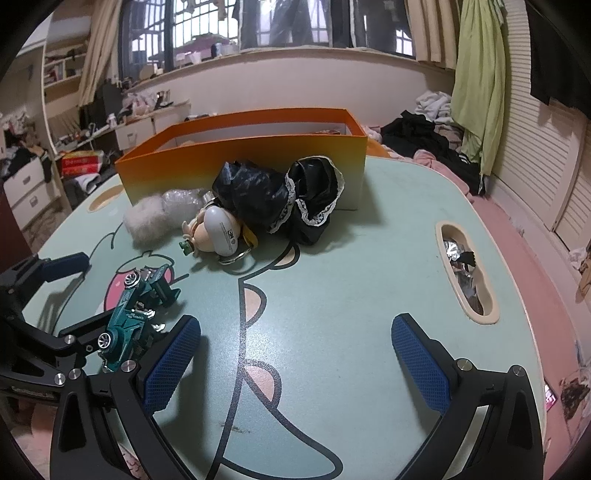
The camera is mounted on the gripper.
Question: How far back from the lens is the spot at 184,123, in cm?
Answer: It's 25.0cm away.

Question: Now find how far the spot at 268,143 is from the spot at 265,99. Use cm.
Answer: Around 137.7cm, point to point.

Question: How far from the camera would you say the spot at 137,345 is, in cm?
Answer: Looks like 9.2cm.

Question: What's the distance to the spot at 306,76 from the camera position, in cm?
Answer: Approximately 107.4cm.

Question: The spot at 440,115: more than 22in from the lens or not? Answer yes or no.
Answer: yes

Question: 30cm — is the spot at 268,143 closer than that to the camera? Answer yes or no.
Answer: yes

